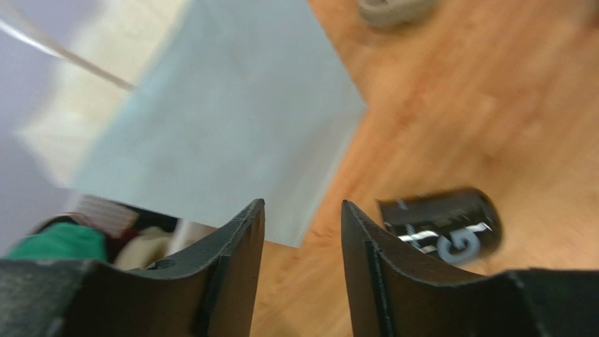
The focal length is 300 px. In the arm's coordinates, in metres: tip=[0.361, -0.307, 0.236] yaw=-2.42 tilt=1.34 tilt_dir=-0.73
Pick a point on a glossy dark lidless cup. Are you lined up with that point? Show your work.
Glossy dark lidless cup: at (446, 223)
Where the gripper would land if it went straight down: (399, 265)
Gap right in the image ≈ 0.057 m
Gap up in the image ≈ 0.023 m
Image right, in the arm's axes = (cos(yaw), sin(yaw)) = (cos(-2.42), sin(-2.42)) = (-0.751, -0.661)
Image up, in the arm's axes = (-sin(yaw), cos(yaw)) = (0.661, -0.751)
Move = gap right * image right + gap up * image up = 0.057 * (-0.751, -0.661) + 0.023 * (0.661, -0.751) = (-0.028, -0.055) m
Target = tip + move = (0.361, -0.307) + (-0.028, -0.055) = (0.333, -0.362) m
Length of the move = sqrt((-0.028)^2 + (-0.055)^2) = 0.062 m
Lined up (within 0.02 m)? 0.062 >= 0.02, so no
